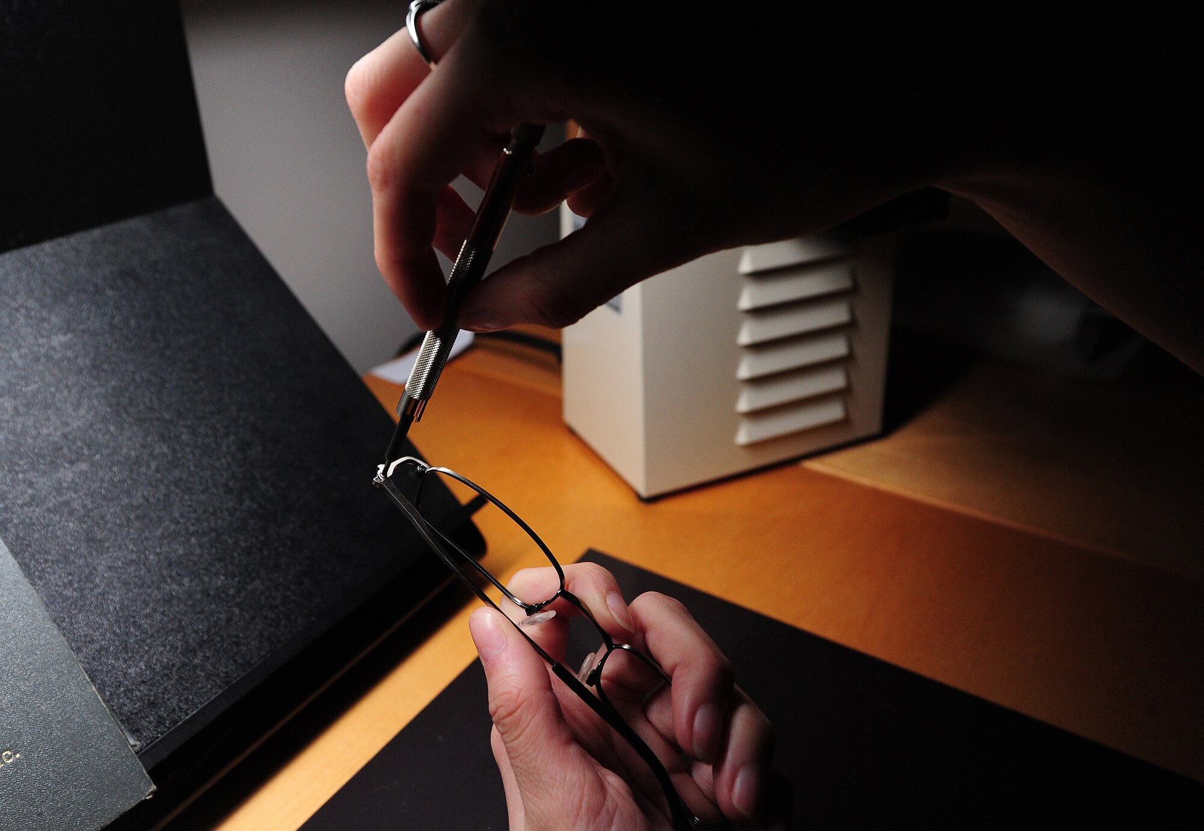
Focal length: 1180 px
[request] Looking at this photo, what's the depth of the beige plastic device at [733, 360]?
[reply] 20.4 in
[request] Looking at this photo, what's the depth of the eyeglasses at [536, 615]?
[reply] 13.5 in
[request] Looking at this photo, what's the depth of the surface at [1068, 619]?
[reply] 17.5 in
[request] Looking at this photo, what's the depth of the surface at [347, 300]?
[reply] 26.1 in
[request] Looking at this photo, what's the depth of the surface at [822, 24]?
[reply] 10.2 in
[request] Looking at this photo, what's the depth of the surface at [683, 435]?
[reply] 20.3 in
